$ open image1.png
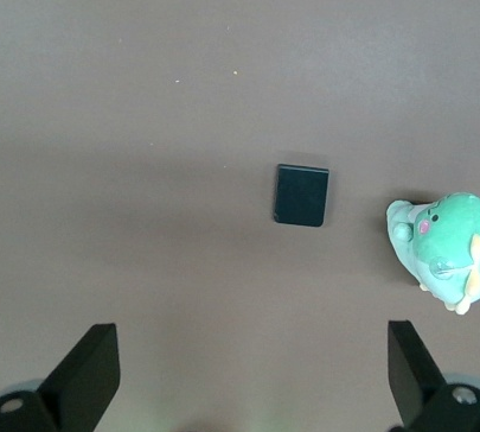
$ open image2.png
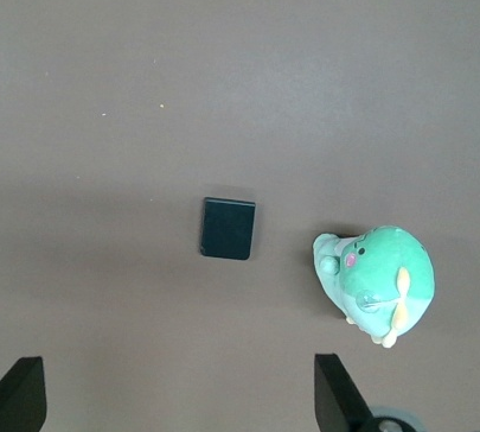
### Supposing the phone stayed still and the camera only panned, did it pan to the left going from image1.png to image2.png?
No.

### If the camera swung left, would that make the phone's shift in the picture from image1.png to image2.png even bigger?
No.

